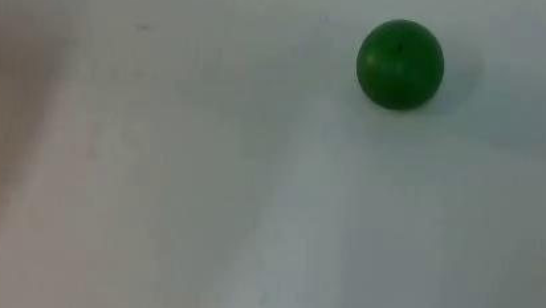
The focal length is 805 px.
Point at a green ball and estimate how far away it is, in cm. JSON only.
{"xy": [399, 65], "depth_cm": 38.8}
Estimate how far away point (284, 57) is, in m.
0.436
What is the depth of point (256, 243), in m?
0.399
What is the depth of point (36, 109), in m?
0.431
